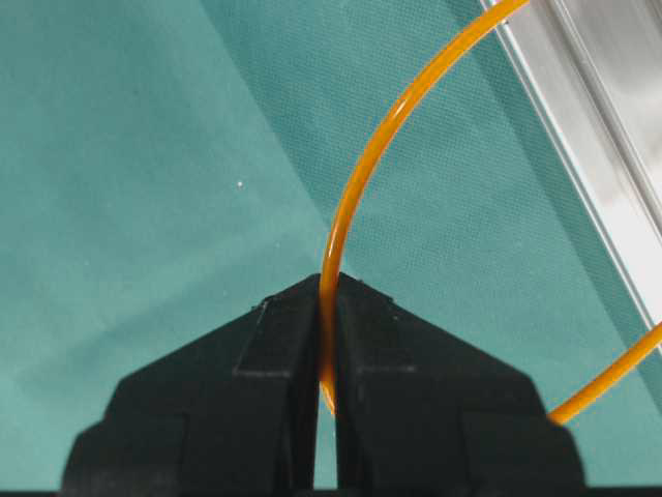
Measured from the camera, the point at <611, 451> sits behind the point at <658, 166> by 2 in.
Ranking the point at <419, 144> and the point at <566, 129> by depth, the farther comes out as the point at <419, 144>.
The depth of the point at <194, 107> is 10 in.
